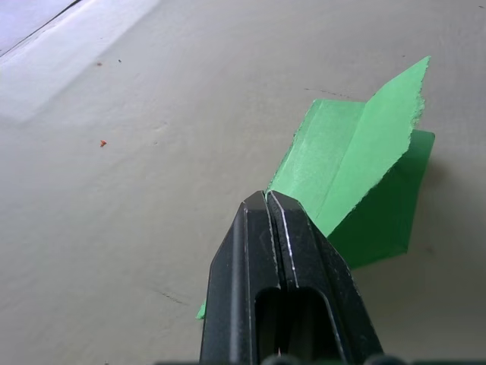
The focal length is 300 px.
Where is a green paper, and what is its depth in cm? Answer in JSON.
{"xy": [348, 142], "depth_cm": 16.8}
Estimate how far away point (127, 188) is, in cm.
15.1
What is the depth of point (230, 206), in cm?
14.8
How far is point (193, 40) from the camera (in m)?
0.224
